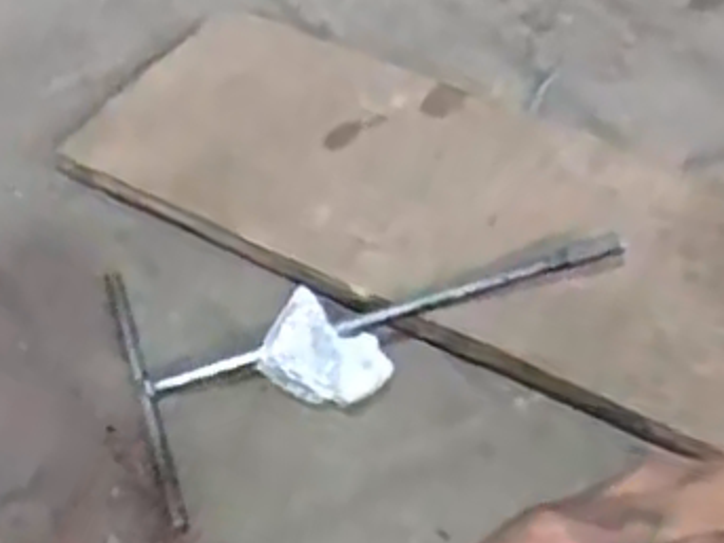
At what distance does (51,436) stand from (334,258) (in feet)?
0.680

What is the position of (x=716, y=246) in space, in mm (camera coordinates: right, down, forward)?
(223, -15, 790)

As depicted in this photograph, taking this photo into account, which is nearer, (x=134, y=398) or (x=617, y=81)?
(x=134, y=398)

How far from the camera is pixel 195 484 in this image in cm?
67.1

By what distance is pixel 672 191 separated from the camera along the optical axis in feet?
2.697

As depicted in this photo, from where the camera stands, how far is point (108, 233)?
2.666ft

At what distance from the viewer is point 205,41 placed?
0.921 m

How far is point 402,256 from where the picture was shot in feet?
2.605

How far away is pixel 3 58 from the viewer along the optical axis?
3.124ft

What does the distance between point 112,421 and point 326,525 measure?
143 millimetres

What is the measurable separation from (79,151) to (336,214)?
0.190m

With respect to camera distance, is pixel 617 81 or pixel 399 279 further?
pixel 617 81

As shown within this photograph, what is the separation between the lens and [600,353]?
0.710m

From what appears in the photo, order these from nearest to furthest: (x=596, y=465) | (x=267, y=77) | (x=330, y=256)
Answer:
1. (x=596, y=465)
2. (x=330, y=256)
3. (x=267, y=77)

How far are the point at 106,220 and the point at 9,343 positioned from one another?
11.3 centimetres

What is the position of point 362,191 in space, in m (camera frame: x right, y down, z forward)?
(-0.001, -0.053, 0.824)

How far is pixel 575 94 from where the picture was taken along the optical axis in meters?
0.903

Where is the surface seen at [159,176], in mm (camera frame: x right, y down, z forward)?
(-138, -64, 832)

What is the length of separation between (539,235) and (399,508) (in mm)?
224

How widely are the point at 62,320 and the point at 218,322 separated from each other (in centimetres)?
10.2

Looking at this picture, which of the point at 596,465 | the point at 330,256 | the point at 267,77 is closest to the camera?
the point at 596,465

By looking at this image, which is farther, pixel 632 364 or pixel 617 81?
pixel 617 81

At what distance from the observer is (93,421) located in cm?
70.7
